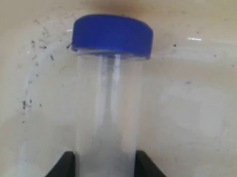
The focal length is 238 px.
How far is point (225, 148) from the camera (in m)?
0.119
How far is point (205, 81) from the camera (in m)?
0.116
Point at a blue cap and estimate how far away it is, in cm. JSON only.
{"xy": [111, 35], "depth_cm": 8.1}
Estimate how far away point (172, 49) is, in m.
0.115
